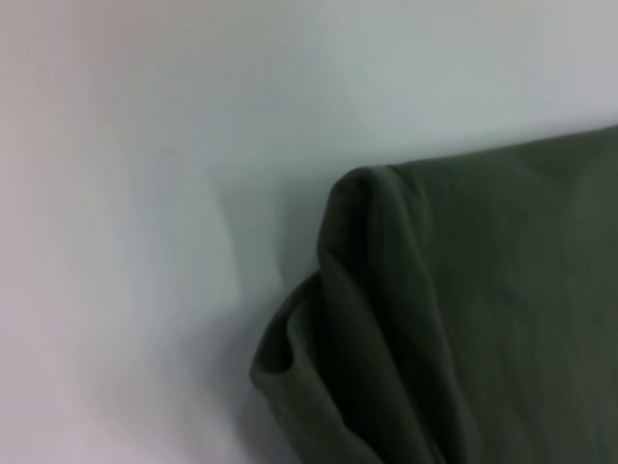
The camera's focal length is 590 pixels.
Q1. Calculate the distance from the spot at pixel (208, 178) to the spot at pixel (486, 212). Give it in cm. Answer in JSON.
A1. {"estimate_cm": 12.2}

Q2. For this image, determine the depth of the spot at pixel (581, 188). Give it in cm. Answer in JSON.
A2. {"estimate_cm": 29.4}

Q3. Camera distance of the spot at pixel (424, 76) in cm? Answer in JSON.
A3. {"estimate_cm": 28.2}

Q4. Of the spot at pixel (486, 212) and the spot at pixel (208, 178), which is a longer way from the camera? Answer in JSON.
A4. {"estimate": "spot at pixel (486, 212)"}

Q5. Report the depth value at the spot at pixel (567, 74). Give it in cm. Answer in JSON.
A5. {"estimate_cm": 34.5}

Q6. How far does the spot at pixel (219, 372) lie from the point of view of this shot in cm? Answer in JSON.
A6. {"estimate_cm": 18.4}

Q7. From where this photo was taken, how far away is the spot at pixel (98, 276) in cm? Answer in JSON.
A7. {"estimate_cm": 17.7}

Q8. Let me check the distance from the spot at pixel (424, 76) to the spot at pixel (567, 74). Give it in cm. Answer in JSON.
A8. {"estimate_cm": 11.6}

